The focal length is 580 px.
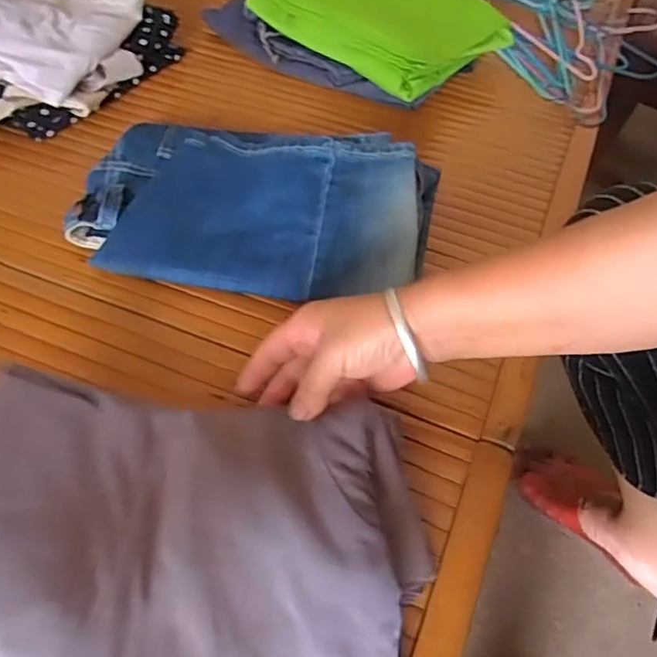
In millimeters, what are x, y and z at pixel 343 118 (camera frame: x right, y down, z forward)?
(18, -243, 664)

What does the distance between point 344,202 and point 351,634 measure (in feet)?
1.101

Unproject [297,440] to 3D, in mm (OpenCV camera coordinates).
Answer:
(-20, 72, 374)

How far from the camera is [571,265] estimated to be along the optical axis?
1.039ft

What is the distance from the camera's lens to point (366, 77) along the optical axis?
65.1cm

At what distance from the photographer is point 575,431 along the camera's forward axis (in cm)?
74.9

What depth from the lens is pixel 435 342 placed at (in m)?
0.356

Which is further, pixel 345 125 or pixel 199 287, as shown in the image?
pixel 345 125

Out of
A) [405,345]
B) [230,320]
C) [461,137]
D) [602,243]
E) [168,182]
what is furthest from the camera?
[461,137]

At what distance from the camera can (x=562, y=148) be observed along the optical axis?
0.638 meters

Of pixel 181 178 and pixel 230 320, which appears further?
pixel 181 178

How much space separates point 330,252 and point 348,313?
133 millimetres

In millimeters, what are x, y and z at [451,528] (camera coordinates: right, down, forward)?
(80, 130, 378)

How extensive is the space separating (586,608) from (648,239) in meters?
0.514

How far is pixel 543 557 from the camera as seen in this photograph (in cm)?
68.2

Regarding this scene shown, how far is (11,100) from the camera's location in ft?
1.934

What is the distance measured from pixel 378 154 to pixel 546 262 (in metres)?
0.260

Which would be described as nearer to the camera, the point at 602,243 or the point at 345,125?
the point at 602,243

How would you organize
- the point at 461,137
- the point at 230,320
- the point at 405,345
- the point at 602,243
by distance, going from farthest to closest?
the point at 461,137, the point at 230,320, the point at 405,345, the point at 602,243

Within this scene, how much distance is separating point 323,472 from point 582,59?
65.1 centimetres

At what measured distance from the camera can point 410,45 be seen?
2.171 ft

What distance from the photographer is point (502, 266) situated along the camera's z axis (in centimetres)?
33.3

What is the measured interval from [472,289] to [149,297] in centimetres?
27.8
